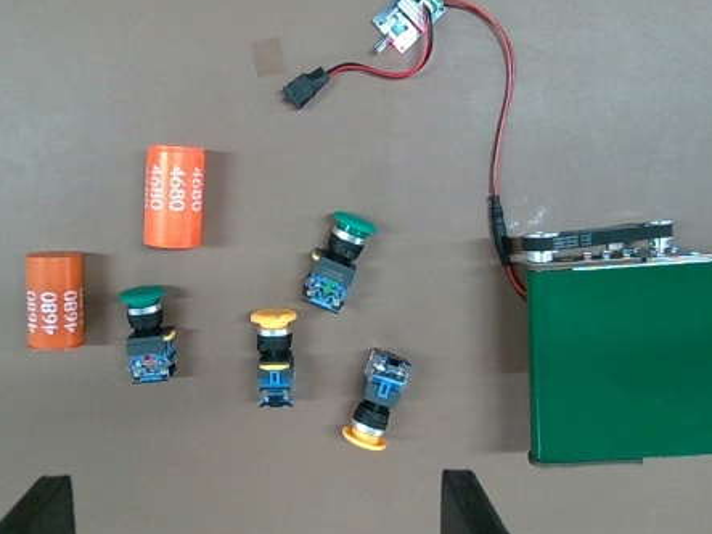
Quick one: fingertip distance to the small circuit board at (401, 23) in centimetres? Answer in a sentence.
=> The gap is 42.3 centimeters.
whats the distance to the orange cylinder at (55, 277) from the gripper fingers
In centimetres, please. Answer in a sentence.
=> It's 39.4 centimeters.
